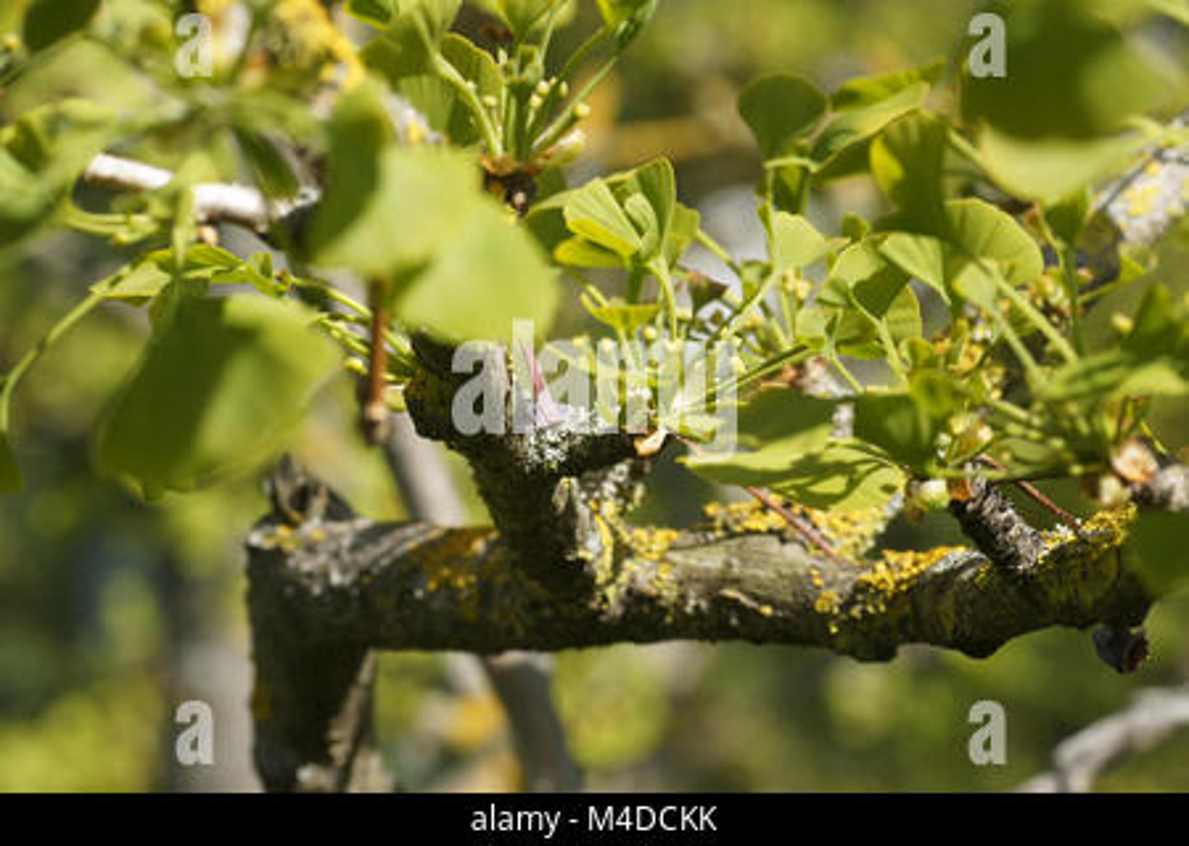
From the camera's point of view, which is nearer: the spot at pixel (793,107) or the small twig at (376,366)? the small twig at (376,366)
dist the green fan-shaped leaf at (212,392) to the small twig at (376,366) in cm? 4.1 centimeters
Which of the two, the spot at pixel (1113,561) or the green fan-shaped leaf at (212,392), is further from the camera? the spot at pixel (1113,561)
